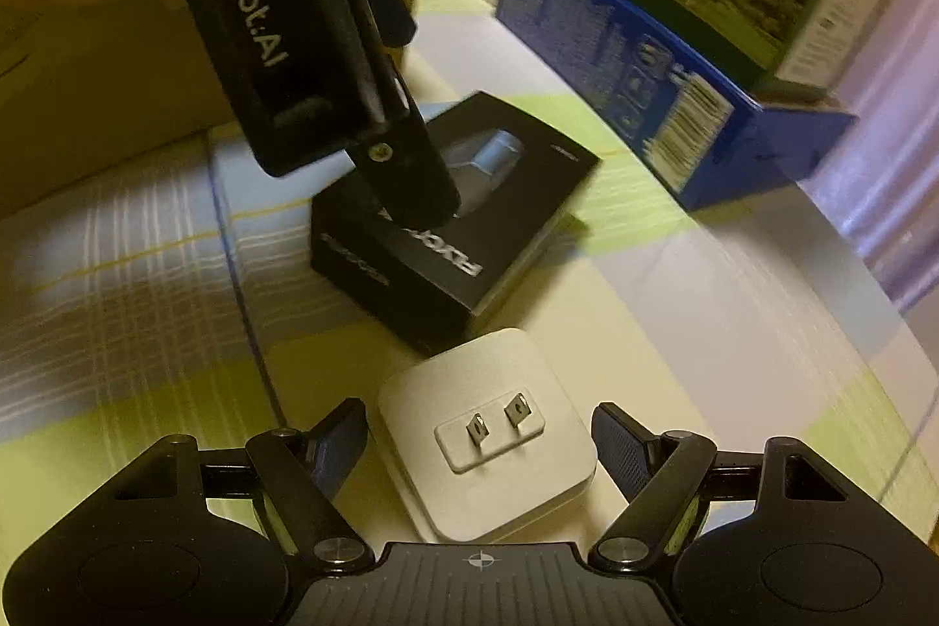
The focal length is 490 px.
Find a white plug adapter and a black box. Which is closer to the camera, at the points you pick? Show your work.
White plug adapter: at (483, 440), depth ≈ 12.0 cm
Black box: at (433, 282), depth ≈ 16.4 cm
Comparison: 12.0 < 16.4
Closer to the camera: white plug adapter
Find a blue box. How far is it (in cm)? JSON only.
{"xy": [714, 144], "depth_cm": 26.5}
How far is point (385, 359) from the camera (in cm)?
18.7
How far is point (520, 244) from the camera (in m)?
0.180
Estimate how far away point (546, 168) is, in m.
0.212
